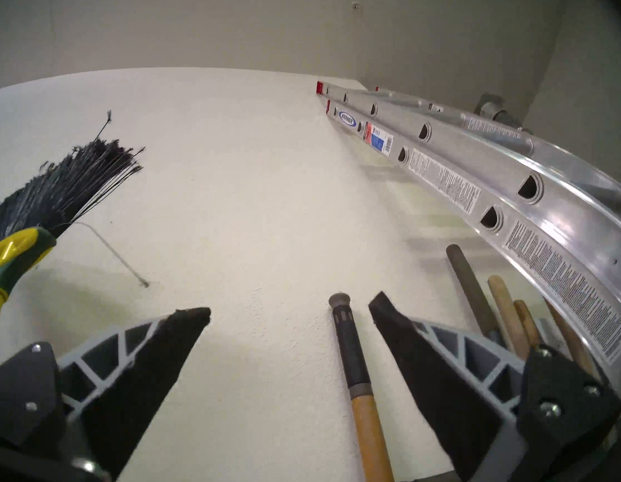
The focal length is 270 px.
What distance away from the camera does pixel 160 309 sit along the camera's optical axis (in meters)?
0.455

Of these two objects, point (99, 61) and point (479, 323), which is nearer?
point (479, 323)

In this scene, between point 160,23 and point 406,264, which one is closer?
point 406,264

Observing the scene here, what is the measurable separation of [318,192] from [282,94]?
957mm

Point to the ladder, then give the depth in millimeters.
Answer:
(476, 170), 463 millimeters

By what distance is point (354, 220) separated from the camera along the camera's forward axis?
731mm

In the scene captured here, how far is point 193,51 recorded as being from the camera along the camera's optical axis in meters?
1.605

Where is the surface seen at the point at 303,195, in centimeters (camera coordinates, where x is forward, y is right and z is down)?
(77.9, -1.9, -13.4)

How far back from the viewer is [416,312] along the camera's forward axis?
1.787ft

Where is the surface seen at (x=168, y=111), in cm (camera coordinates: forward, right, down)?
(109.3, -62.3, -57.4)

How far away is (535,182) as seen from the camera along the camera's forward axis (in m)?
0.355

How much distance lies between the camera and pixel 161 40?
1.506 metres

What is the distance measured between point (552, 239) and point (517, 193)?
0.102m

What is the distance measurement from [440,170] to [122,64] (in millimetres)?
2136

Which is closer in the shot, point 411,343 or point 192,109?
point 411,343

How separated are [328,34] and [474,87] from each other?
1.339 meters

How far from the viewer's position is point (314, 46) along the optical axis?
1732mm

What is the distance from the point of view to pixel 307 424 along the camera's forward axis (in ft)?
1.214
